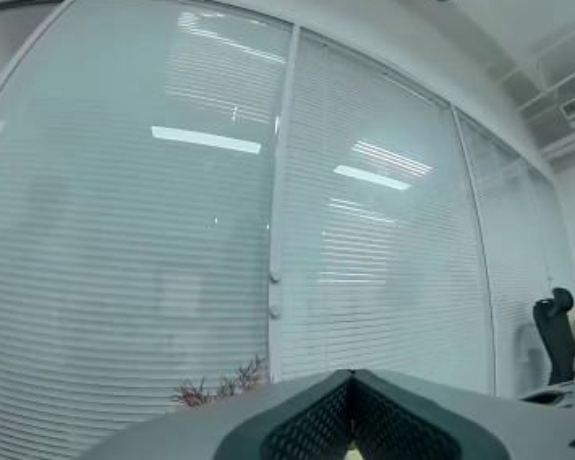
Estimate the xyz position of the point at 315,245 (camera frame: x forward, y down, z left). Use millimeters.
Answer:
(750, 47, -83)

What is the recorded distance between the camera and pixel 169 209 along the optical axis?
663 mm

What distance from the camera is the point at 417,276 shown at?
0.833 meters

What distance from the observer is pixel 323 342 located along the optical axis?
2.180ft

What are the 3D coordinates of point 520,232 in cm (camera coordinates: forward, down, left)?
(121.9, -2.1, -160.0)

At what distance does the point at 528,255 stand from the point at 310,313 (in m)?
1.696

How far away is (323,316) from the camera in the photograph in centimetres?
68.8

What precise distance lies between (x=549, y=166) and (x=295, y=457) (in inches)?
155.25

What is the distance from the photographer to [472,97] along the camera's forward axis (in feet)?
4.989

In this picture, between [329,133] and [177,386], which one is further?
[329,133]

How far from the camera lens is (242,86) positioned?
847mm

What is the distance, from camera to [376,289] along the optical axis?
76.6 cm

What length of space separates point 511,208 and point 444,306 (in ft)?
3.613

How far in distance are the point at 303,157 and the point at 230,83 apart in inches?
15.05

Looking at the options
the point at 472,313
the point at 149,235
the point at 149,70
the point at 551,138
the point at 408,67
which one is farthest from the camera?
the point at 551,138

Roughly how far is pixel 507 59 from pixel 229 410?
3.338 meters

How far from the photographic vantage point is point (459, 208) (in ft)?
3.396

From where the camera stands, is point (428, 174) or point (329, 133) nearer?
point (329, 133)

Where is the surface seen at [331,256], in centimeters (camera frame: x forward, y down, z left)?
(75.4, 8.4, -13.5)

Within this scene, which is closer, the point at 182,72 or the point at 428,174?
the point at 182,72

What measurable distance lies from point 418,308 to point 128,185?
1.019 m

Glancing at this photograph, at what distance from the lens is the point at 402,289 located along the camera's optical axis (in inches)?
31.29

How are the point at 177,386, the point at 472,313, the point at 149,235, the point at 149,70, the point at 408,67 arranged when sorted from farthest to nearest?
the point at 408,67 > the point at 472,313 > the point at 149,70 > the point at 149,235 > the point at 177,386
